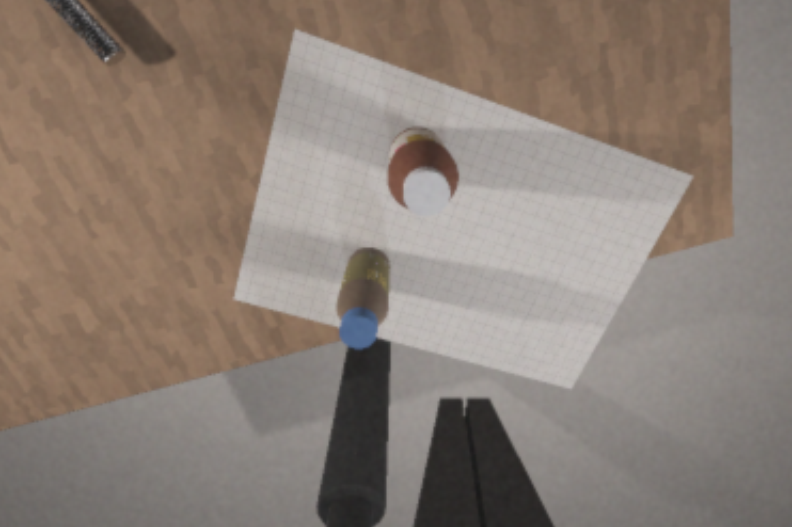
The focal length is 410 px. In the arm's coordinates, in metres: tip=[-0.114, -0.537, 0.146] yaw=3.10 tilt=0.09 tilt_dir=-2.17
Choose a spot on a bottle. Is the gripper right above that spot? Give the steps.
Bottle: pixel (423, 182)
Where the gripper would land: (423, 206)
Gap right in the picture ≈ 0.000 m
Gap up in the picture ≈ 0.016 m
Picture right, in the arm's axes = (cos(yaw), sin(yaw)) = (cos(3.10), sin(3.10)) = (-0.999, 0.042)
Picture up, in the arm's axes = (-sin(yaw), cos(yaw)) = (-0.042, -0.999)
Move = gap right × picture right + gap up × picture up = 0.000 × (-0.999, 0.042) + 0.016 × (-0.042, -0.999) = (-0.001, -0.016) m
Target = tip + move = (-0.114, -0.537) + (-0.001, -0.016) = (-0.115, -0.553) m
Distance to move = √((-0.001)² + (-0.016)²) = 0.016 m
Lined up (within 0.02 m)? 0.016 < 0.02, so yes
